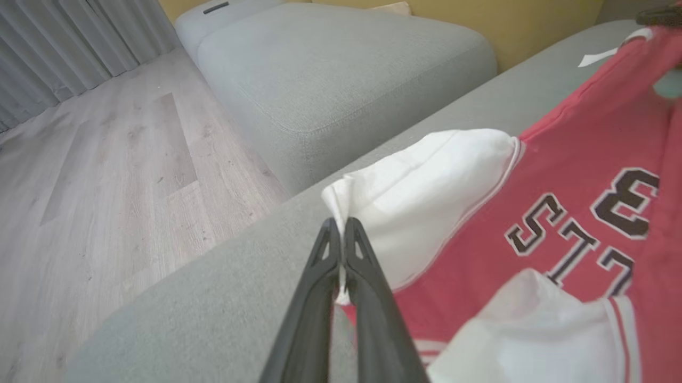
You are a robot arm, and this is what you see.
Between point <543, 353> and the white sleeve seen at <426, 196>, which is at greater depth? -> point <543, 353>
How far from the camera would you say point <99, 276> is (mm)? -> 815 mm
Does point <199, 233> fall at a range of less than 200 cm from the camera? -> yes
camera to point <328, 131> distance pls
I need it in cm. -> 48.4 cm
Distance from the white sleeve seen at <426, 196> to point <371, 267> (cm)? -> 5.9 cm
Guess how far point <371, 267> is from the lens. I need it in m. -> 0.080 m
